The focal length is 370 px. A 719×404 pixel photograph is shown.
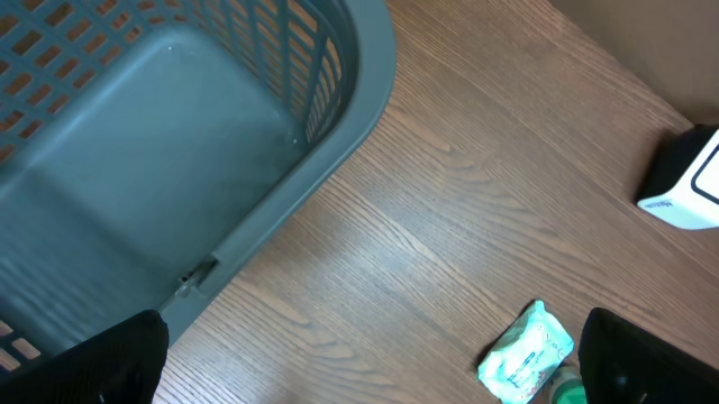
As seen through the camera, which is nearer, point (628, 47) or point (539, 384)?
point (539, 384)

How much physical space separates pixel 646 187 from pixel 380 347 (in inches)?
16.75

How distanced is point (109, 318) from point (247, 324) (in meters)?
0.152

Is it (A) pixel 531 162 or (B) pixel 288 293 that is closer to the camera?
(B) pixel 288 293

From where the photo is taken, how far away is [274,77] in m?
0.380

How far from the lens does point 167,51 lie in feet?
1.427

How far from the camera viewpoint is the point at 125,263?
0.417 metres

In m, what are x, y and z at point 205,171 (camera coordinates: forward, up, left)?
(0.433, 0.039, 0.187)

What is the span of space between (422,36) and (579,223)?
1.081 ft

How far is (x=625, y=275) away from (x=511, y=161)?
0.740 ft

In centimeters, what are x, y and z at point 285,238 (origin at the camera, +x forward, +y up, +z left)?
(44.7, -4.3, 9.4)

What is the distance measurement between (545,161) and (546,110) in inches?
2.76

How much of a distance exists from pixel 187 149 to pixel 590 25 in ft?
1.852

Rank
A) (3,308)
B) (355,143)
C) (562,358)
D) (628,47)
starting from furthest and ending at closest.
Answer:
(628,47) > (562,358) > (3,308) > (355,143)

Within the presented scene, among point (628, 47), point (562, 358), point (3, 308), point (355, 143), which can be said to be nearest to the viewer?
point (355, 143)

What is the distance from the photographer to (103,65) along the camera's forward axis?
0.406 metres

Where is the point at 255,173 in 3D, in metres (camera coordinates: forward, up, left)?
(0.439, 0.037, 0.128)

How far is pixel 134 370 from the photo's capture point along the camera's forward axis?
0.078 meters

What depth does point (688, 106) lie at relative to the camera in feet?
1.667

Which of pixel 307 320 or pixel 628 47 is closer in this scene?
pixel 307 320

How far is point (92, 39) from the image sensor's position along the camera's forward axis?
0.368 m

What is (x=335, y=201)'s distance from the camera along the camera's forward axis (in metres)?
0.457

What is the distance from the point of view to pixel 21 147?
0.393 meters
